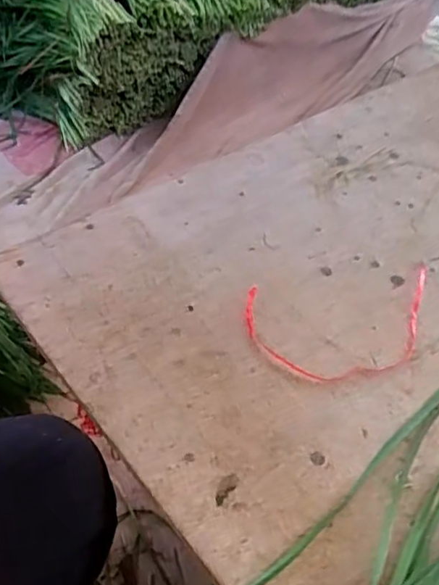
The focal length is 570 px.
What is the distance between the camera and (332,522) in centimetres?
41.0

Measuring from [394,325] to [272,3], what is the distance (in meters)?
0.915

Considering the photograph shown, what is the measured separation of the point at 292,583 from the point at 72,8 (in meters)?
1.063

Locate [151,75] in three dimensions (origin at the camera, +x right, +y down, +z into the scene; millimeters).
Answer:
(-143, -442, 1199)

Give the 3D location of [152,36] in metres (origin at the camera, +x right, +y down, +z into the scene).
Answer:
(-0.131, -0.485, 1.121)

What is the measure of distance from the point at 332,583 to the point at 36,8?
1.139 metres

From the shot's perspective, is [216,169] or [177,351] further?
[216,169]

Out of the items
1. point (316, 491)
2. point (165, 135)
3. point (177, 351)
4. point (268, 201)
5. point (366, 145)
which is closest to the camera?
point (316, 491)

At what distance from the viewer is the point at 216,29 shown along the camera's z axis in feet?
3.950

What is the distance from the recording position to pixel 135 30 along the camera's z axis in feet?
3.551

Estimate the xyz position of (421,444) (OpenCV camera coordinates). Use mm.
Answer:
(156, 120, 462)

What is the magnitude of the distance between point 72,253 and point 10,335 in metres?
0.357

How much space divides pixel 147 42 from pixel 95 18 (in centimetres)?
12.7

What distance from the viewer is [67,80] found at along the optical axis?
1148 mm

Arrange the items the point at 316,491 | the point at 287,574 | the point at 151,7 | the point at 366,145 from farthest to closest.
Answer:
the point at 151,7, the point at 366,145, the point at 316,491, the point at 287,574

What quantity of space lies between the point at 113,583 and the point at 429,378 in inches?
18.40

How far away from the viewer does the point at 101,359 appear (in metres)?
0.465

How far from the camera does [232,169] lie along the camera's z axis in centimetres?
63.4

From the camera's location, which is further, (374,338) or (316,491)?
(374,338)

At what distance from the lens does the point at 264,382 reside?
47.8 centimetres

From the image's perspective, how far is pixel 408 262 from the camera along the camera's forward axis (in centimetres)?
59.4

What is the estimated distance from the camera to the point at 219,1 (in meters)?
1.179

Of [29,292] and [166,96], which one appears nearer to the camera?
[29,292]
